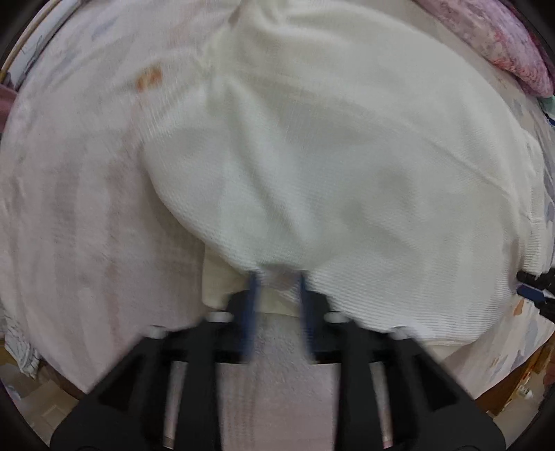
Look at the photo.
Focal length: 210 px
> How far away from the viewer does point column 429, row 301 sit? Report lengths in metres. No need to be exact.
0.13
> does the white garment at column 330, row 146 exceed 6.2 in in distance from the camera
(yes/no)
No.
